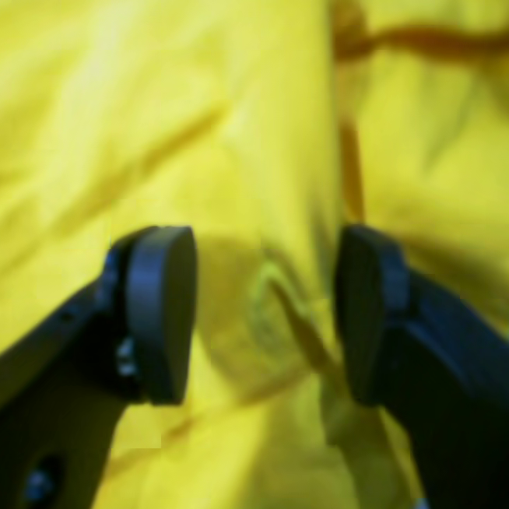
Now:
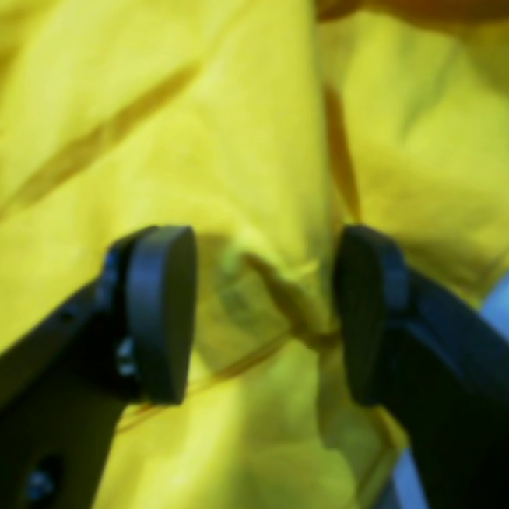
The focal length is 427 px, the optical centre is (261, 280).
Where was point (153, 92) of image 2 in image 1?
[177, 131]
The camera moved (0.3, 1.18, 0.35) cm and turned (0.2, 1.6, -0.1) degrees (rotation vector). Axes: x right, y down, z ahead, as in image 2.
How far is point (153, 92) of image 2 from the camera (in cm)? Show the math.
Match in image 1: (177, 131)
Lens distortion: small
With the camera's turn undone = (177, 131) rotated by (-0.2, -1.6, 0.1) degrees = (165, 132)
Shift in y = 132 - 92 = 40 px
Pixels from centre = 132 - 280 = -148 px
Depth = (focal length * move down - pixels from centre * move ahead) / shift = (427 * 1.18 - (-148) * 0.35) / 40 = (503.86 - (-51.8)) / 40 = 555.66 / 40 = 13.9 cm
